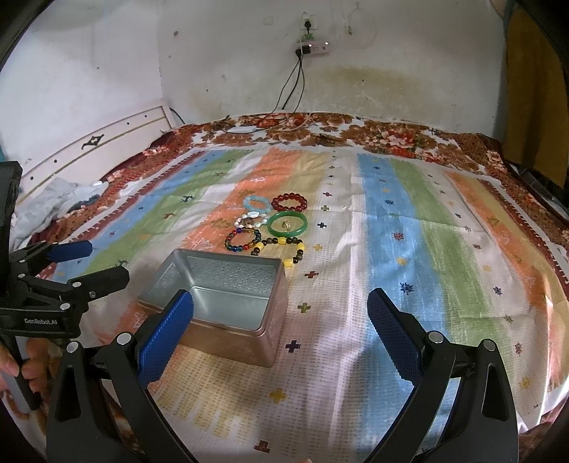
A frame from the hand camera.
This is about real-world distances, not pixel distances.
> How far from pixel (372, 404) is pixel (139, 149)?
133.8 cm
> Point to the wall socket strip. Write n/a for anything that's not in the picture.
(313, 48)
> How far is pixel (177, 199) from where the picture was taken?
50.1 cm
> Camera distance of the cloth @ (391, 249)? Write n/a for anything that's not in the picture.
32.5 cm
